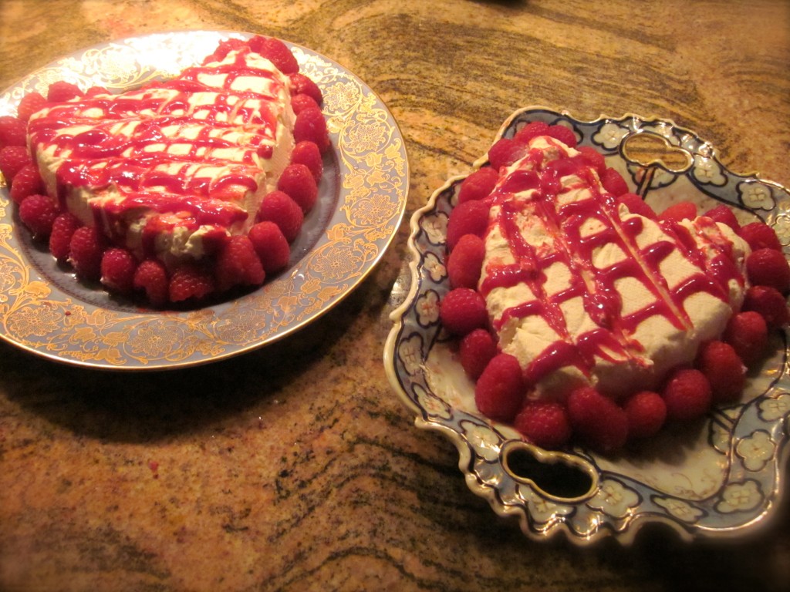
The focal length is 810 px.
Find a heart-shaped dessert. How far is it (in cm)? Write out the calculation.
Pixel: (600, 297)
Opposite edges: (447, 235), (759, 358)
Apparent size = √((759 - 447)² + (358 - 235)²) = 335 px
Real size ≈ 13.4 cm
Depth = focal length × real size / apparent size = 810 × 13.4 / 335 = 32.4 cm
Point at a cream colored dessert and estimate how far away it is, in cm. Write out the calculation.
Pixel: (599, 278)
Opposite edges: (488, 224), (716, 335)
Apparent size = √((716 - 488)² + (335 - 224)²) = 254 px
Real size ≈ 10.1 cm
Depth = focal length × real size / apparent size = 810 × 10.1 / 254 = 32.2 cm
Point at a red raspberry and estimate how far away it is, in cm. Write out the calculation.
Pixel: (500, 388)
Opposite edges: (495, 420), (505, 354)
Apparent size = √((505 - 495)² + (420 - 354)²) = 67 px
Real size ≈ 2.5 cm
Depth = focal length × real size / apparent size = 810 × 2.5 / 67 = 30.2 cm
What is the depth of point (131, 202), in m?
0.358
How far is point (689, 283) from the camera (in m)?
0.320
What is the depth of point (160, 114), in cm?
40.3
